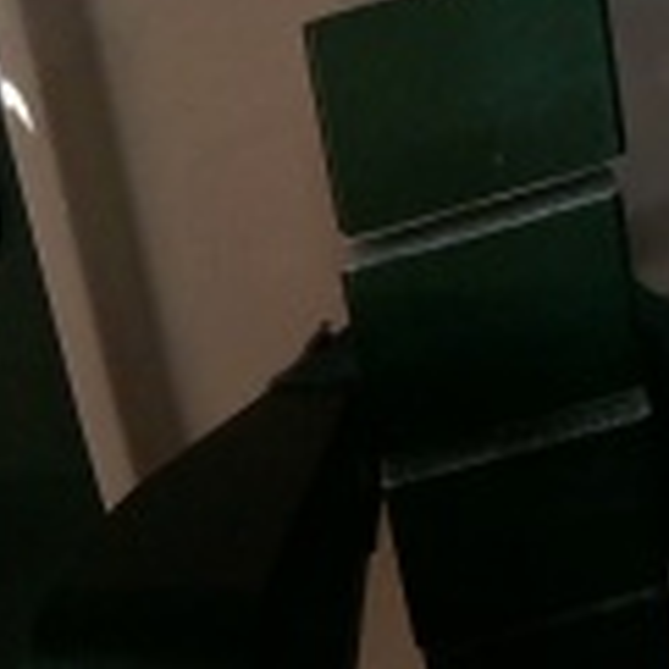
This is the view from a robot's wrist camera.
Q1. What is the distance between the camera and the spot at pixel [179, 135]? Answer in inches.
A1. Somewhere near 6.7 in.

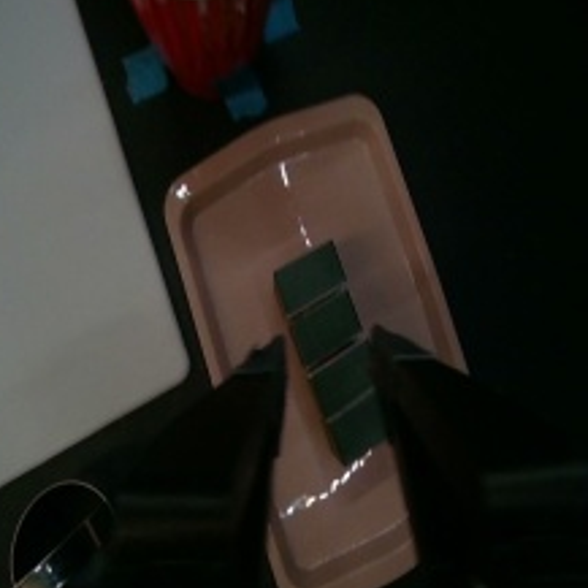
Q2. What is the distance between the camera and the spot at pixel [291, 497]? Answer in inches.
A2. Somewhere near 10.4 in.

